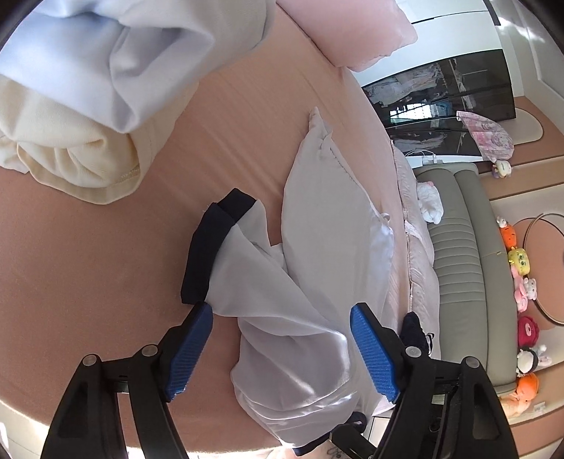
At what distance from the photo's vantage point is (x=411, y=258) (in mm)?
812

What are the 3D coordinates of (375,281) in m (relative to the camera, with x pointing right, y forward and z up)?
(0.174, 0.387, -0.094)

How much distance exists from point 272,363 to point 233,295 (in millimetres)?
61

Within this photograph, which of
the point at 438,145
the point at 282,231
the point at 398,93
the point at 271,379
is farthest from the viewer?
the point at 438,145

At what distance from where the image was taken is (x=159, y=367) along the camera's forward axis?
0.061 m

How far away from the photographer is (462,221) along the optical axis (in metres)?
1.062

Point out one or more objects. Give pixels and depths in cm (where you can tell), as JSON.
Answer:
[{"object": "white shirt", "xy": [320, 221], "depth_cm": 27.0}, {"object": "small navy garment", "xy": [414, 331], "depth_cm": 47.9}, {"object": "grey sofa", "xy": [464, 279], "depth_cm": 88.9}, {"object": "pink bed", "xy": [80, 271]}, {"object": "pink pillow", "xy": [350, 24]}]

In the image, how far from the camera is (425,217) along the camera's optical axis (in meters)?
1.150

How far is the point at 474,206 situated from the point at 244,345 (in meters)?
1.611

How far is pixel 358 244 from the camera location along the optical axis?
0.353 meters

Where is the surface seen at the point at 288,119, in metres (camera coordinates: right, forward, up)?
(0.009, 0.285, 0.150)

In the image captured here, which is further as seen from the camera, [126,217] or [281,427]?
[281,427]

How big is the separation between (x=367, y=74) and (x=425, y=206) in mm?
1266

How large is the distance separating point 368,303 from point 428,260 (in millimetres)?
820

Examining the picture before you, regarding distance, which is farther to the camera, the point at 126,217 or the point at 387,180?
the point at 387,180

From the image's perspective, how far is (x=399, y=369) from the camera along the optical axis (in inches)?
2.39

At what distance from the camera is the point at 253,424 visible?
13.1 centimetres

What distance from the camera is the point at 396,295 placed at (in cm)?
53.6
